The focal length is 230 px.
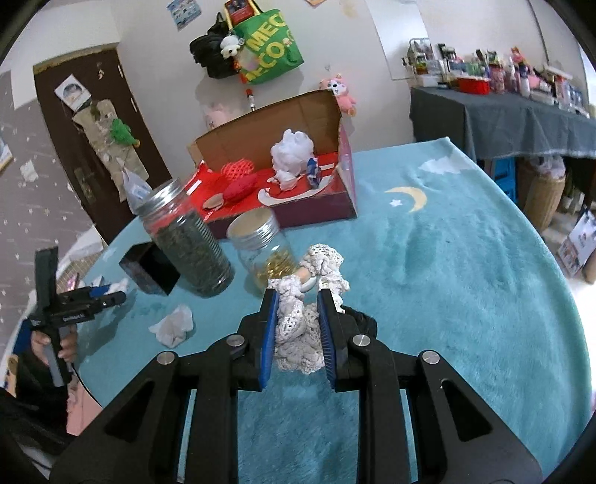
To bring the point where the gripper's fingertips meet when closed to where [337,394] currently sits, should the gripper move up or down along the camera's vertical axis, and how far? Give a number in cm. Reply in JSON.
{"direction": "down", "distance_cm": 6.5}

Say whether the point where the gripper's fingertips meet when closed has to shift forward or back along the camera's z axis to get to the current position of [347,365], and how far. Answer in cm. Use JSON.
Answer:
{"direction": "back", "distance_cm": 6.5}

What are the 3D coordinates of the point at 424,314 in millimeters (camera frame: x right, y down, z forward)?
(94, 56, 143)

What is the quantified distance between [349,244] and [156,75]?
1.82 m

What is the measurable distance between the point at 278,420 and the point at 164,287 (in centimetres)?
22.8

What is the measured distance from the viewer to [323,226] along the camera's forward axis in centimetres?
27.4

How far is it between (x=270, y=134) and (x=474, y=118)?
0.61 meters

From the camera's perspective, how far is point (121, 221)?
1.20m

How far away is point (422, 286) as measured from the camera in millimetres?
162

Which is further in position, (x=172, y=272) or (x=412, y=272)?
(x=172, y=272)

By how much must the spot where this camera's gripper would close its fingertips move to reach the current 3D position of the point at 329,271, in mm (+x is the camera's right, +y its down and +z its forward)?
(19, -16, 7)

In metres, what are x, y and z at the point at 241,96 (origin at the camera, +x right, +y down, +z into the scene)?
(-0.336, -0.867, 1.191)

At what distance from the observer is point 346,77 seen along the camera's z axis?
1.02 m

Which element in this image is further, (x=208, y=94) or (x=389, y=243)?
(x=208, y=94)

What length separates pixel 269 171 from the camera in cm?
49.4

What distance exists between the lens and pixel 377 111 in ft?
3.62

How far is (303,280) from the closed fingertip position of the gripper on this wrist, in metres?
0.01

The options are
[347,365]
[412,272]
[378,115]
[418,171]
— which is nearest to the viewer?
[347,365]

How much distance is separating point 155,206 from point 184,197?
33mm

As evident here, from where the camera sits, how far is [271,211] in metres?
0.18

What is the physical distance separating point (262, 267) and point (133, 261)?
0.19 meters

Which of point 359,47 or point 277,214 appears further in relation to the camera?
point 359,47

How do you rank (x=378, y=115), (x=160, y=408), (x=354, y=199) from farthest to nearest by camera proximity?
(x=378, y=115) > (x=354, y=199) > (x=160, y=408)

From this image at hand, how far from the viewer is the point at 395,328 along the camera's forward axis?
0.14 metres

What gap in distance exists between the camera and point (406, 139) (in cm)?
116.6

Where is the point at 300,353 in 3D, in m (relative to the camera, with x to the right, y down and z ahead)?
(0.002, 0.053, 0.097)

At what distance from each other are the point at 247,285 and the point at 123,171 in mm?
1520
